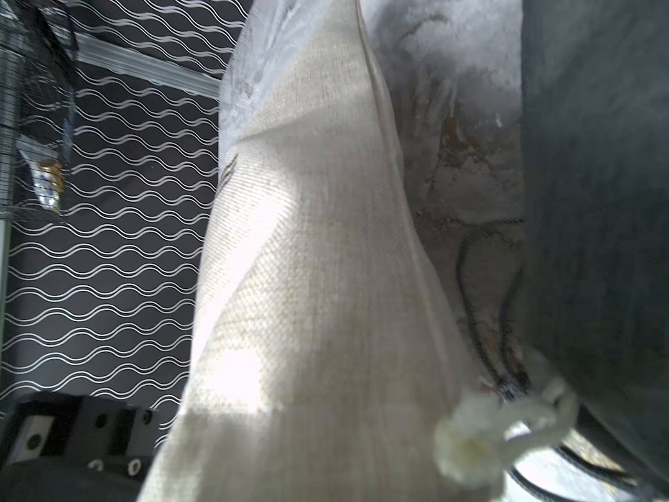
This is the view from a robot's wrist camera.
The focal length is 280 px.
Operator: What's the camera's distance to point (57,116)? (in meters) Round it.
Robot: about 0.58 m
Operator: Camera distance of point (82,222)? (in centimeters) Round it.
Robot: about 59 cm
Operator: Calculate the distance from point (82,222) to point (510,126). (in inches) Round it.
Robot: about 31 in
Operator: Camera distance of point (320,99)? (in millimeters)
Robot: about 132 mm
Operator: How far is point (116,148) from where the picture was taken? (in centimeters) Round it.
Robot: about 64 cm
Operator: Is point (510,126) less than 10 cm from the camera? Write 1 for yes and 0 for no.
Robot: 0
